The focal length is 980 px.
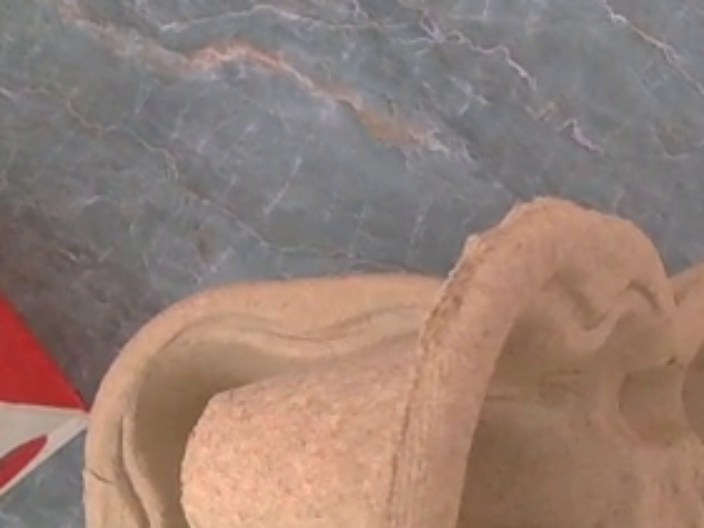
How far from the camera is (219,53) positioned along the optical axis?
0.34 meters

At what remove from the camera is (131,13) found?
35.0 cm

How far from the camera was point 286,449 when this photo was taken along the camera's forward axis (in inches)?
4.11

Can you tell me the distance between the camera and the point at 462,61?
33.5 cm

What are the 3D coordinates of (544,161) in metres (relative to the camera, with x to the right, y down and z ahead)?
(0.064, -0.034, 0.326)

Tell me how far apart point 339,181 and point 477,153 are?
4.7 centimetres

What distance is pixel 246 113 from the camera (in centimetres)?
34.0

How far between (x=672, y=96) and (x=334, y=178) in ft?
0.38

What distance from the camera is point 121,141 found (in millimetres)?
342

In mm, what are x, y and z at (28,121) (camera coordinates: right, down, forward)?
(-107, -47, 347)

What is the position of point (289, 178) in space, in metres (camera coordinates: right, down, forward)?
(-0.020, -0.028, 0.334)

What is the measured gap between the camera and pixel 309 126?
13.25 inches

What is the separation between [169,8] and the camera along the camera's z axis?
34.9 centimetres

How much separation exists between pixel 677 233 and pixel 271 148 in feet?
0.45

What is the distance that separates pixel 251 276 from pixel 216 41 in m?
0.08

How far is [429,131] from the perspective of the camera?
1.089ft
